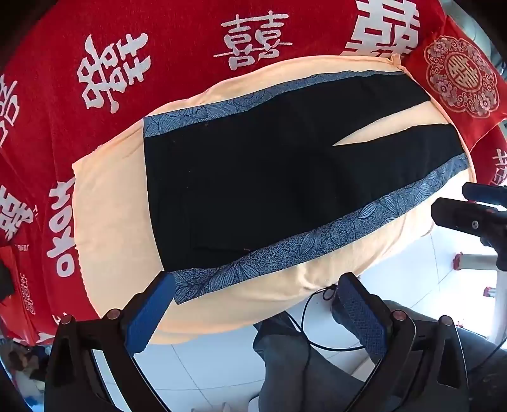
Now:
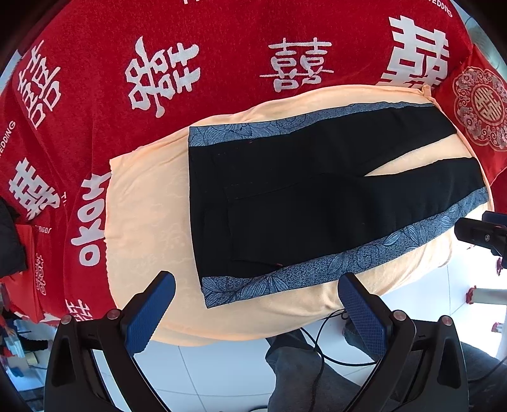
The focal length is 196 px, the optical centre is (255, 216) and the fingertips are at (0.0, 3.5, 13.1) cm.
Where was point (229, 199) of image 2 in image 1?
[186, 186]
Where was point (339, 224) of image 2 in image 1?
[307, 200]
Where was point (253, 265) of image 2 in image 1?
[220, 254]
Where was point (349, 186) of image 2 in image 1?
[315, 158]
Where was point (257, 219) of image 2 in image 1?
[217, 204]
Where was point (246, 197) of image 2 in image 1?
[204, 182]
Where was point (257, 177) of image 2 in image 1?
[214, 160]
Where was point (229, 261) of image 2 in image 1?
[191, 251]
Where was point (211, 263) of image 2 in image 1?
[174, 256]
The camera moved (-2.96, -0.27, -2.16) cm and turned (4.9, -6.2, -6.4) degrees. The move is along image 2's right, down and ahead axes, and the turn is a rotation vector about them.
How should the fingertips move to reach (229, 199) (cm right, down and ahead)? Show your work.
Match in image 1: (186, 186)
Lens distortion: too large to triangulate
Depth ≈ 35.9 cm
Right of the camera = (x - centre x) * depth / focal length = (229 - 255) * 35.9 / 196 = -4.8 cm
Down from the camera = (y - centre y) * depth / focal length = (199 - 216) * 35.9 / 196 = -3.1 cm
From the fingertips = (right, down, depth) - fingertips = (-4.8, -3.1, 35.9) - (0.0, 3.5, 13.1) = (-4.8, -6.6, 22.8) cm
If I closed now, would that point be between the fingertips? no
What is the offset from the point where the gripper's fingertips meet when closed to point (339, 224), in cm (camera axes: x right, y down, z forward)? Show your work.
Match in image 1: (307, 200)
Lens distortion: small
Corrected for the turn = (307, 200) rotated by (-4.9, 6.2, 6.4) degrees = (331, 224)
Parallax in x = 331 - 339 = -8 px, too small to triangulate
Depth ≈ 31.8 cm
Right of the camera ≈ 14.7 cm
Down from the camera ≈ 1.5 cm
From the fingertips = (right, down, depth) - fingertips = (14.7, 1.5, 31.8) - (0.0, 3.5, 13.1) = (14.7, -2.0, 18.7) cm
If I closed now, would that point be between the fingertips? no
